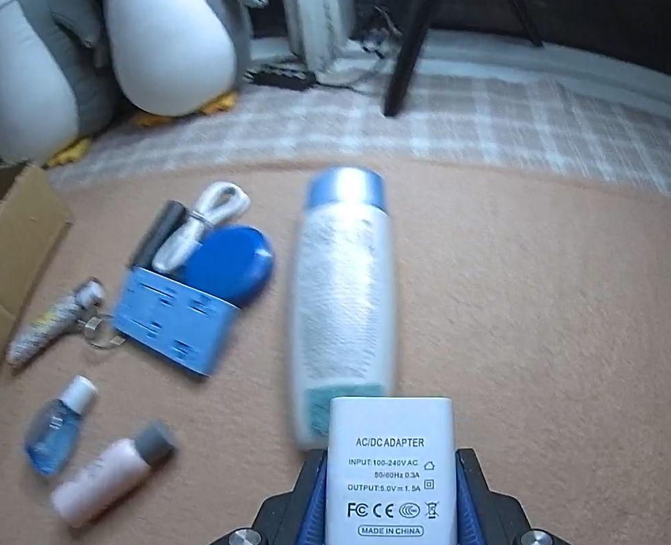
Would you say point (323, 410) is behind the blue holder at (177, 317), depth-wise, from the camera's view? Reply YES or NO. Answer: NO
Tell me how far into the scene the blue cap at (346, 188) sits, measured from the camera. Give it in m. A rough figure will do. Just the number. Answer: 0.22
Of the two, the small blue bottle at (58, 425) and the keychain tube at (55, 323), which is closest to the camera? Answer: small blue bottle
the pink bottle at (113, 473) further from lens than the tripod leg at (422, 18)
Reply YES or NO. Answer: NO
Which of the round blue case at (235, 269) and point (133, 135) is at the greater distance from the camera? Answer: point (133, 135)
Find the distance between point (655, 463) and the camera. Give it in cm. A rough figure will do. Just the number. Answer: 14
